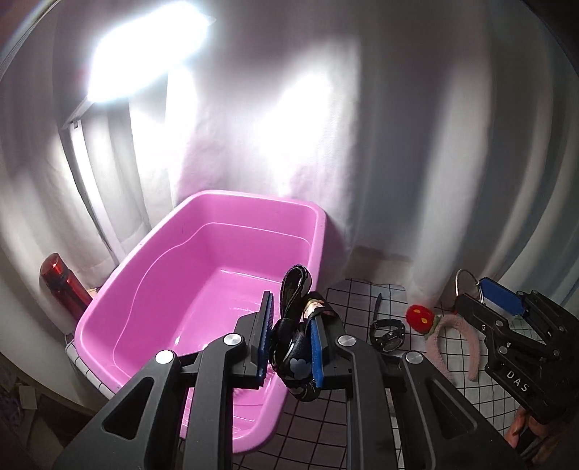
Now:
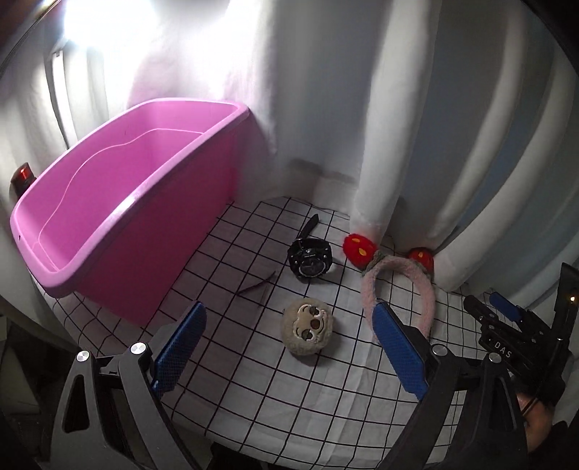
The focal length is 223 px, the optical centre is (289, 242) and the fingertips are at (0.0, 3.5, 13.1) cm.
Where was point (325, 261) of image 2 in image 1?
[402, 337]
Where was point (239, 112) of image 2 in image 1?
[322, 218]
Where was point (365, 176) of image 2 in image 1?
[424, 259]
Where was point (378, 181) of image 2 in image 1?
[437, 264]
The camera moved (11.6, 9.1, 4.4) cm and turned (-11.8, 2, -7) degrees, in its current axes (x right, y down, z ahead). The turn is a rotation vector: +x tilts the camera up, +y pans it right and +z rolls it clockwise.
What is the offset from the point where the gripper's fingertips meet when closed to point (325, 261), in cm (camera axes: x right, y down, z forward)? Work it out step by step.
Same point in image 1: (402, 337)
Lens distortion: too large to triangulate
Estimated depth ≈ 31.8 cm
Right of the camera = (x - centre x) * depth / focal length = (325 - 289) * 31.8 / 223 = 5.1 cm
Down from the camera = (y - centre y) * depth / focal length = (261 - 242) * 31.8 / 223 = 2.7 cm
Offset = (right, down, depth) - fingertips = (5.1, 2.7, 31.8) - (0.0, 3.5, 13.1) = (5.1, -0.8, 18.7) cm
Between the fingers? no
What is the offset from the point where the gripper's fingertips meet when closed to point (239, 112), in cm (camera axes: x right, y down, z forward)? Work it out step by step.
Same point in image 1: (322, 218)
Lens distortion: too large to triangulate
Estimated depth ≈ 27.0 cm
Right of the camera ≈ -7.0 cm
Down from the camera ≈ -18.3 cm
Offset = (right, down, depth) - fingertips = (-7.0, -18.3, 27.0) - (0.0, 3.5, 13.1) = (-7.0, -21.8, 13.9) cm
Between the fingers? no
